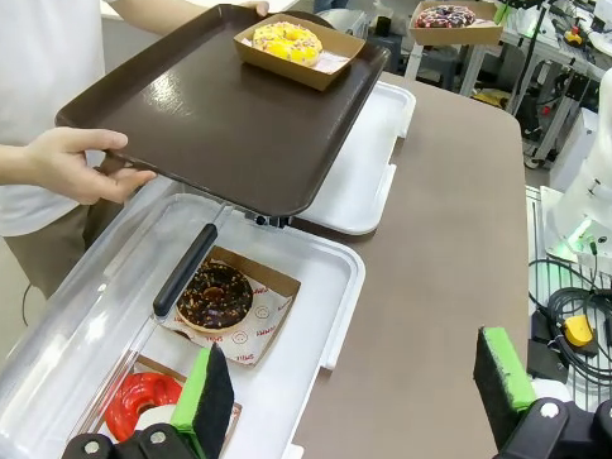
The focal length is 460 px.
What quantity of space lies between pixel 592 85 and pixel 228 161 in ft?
6.450

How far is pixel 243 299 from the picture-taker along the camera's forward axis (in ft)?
1.665

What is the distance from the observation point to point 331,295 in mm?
549

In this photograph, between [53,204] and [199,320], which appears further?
[53,204]

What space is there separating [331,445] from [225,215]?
0.324m

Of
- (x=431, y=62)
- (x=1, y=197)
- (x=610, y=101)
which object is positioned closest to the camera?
(x=1, y=197)

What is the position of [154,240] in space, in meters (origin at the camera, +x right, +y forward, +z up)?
(-0.193, 0.562, -0.015)

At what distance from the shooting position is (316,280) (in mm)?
561

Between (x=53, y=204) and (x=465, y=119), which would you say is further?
(x=465, y=119)

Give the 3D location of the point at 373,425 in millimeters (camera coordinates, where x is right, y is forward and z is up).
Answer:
(70, 444, -205)

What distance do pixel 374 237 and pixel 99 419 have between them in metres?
0.419

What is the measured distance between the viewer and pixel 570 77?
70.07 inches

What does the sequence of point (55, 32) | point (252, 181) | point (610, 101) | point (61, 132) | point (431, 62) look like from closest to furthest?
1. point (61, 132)
2. point (252, 181)
3. point (55, 32)
4. point (610, 101)
5. point (431, 62)

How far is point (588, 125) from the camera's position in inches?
61.65

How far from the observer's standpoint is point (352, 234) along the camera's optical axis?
623mm

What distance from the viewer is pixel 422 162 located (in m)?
0.759

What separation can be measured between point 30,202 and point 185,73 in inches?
12.43

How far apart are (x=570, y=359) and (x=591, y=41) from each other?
1.623 m

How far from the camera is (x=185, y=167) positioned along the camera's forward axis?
1.479ft

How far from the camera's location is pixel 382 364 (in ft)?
1.624

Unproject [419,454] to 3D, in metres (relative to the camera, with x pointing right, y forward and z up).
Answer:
(0.116, 0.426, -0.235)

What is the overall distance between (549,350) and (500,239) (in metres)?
0.211
